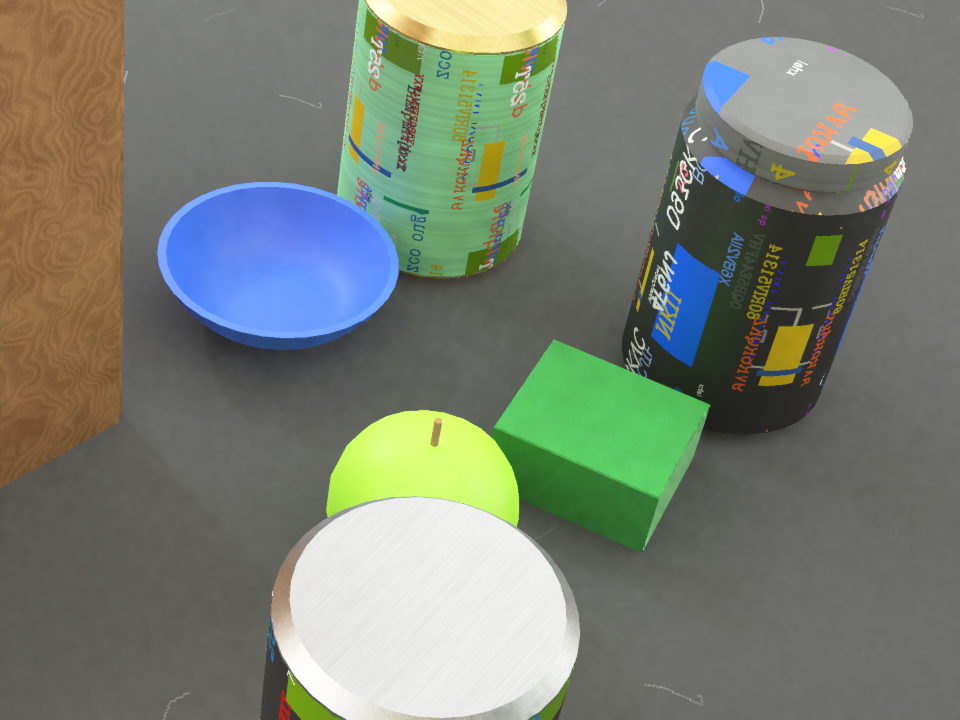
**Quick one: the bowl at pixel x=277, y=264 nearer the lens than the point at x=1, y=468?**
no

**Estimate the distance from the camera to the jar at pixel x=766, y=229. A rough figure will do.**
approx. 560 mm

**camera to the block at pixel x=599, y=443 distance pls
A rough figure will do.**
approx. 577 mm

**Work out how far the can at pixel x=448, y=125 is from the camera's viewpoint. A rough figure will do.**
approx. 614 mm

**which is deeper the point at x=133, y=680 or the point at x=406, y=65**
the point at x=406, y=65

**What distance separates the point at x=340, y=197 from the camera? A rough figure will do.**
approx. 658 mm

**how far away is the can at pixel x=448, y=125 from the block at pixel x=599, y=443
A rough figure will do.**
approx. 127 mm

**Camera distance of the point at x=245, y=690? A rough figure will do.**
approx. 519 mm

